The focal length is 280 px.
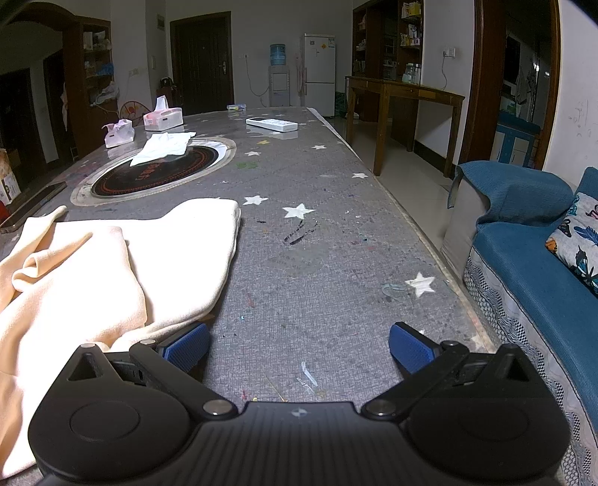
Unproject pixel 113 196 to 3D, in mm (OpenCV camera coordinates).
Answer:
(-273, -92, 335)

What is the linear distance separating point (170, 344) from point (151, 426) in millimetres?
55

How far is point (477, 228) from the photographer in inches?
33.68

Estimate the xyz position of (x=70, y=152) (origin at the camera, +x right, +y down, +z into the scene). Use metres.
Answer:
(-3.375, -1.564, 2.833)

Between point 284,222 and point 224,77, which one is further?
point 224,77

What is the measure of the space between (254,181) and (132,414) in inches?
12.40

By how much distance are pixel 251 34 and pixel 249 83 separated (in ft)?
3.060

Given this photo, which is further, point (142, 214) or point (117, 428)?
point (142, 214)

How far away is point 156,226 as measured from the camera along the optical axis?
9.28 inches

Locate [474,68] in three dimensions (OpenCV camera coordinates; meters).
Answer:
(1.400, -1.512, 1.488)

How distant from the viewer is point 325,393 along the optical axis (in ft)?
0.422

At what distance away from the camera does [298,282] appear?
19.4 cm

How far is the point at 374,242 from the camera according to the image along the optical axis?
232 mm

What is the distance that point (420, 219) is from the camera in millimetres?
1624

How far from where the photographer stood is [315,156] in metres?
0.415

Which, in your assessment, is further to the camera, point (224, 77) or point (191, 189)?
point (224, 77)

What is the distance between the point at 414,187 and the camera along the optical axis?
2014 millimetres

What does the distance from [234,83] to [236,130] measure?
14.460 feet

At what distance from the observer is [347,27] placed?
3.491m

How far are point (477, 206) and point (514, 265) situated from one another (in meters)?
0.281

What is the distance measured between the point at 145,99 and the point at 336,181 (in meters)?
4.278

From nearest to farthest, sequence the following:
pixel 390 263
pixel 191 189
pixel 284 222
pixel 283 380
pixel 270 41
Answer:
1. pixel 283 380
2. pixel 390 263
3. pixel 284 222
4. pixel 191 189
5. pixel 270 41

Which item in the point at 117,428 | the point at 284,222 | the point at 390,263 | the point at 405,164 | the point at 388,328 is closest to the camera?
the point at 117,428
